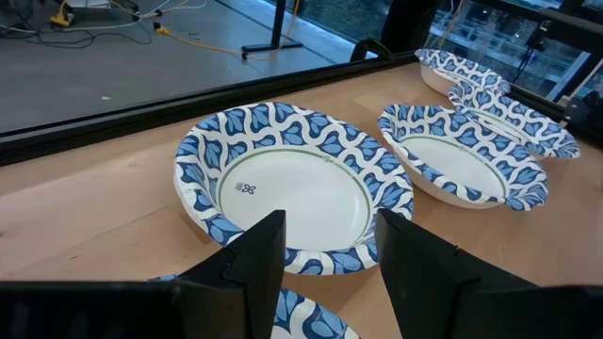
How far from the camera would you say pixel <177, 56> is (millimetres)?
2201 mm.
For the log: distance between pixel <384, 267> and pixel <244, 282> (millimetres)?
51 mm.
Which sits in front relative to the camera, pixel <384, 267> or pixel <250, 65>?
Pixel <384, 267>.
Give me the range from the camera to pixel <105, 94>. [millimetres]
1647 mm.
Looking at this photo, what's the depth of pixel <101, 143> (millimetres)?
275 mm.
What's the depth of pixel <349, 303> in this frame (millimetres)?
210 mm.
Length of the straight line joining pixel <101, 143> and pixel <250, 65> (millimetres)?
2202 mm.
